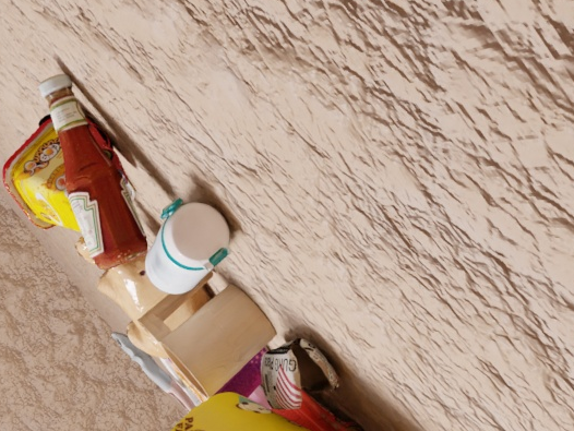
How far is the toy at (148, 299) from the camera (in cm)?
125.4
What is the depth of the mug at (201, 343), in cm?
111.6
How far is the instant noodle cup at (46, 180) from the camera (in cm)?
119.9
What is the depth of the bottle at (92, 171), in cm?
103.9
